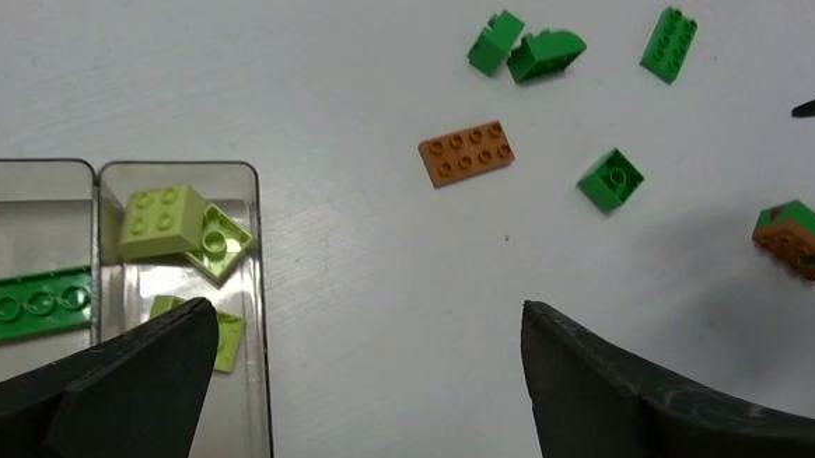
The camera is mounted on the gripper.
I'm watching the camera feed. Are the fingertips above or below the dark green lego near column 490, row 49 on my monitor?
Below.
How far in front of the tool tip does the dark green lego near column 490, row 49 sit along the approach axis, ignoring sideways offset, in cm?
27.6 centimetres.
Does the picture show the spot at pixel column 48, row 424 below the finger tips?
Yes.
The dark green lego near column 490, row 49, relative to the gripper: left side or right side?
Right.
